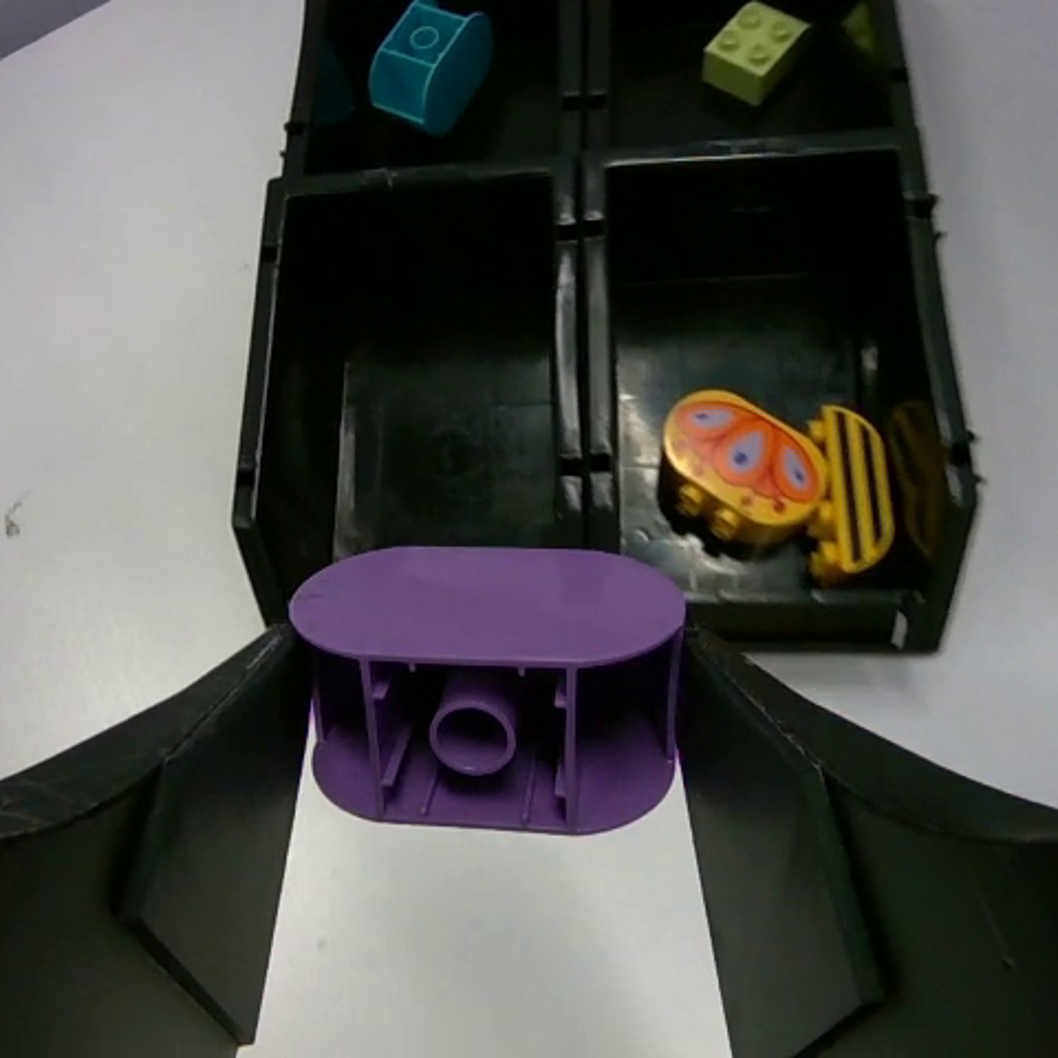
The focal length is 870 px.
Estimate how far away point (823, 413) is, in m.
0.324
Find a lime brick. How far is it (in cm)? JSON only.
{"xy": [757, 45], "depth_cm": 39.5}
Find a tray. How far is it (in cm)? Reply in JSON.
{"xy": [261, 441], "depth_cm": 30.3}
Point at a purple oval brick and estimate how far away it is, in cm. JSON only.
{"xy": [488, 686], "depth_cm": 11.9}
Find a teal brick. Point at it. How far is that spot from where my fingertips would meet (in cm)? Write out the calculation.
Where the fingertips would meet: at (490, 647), depth ≈ 14.9 cm
Teal brick: at (428, 54), depth ≈ 40.0 cm
Ahead = object depth − fingertip depth = 40.0 − 14.9 = 25.1 cm
Right of the fingertips ≈ -2.9 cm
Down from the fingertips ≈ -24.0 cm
Distance = √(ahead² + right² + down²) = √(25.1² + (-2.9)² + (-24.0)²) = 34.8 cm
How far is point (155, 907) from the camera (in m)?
0.081
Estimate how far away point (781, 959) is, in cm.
9.2
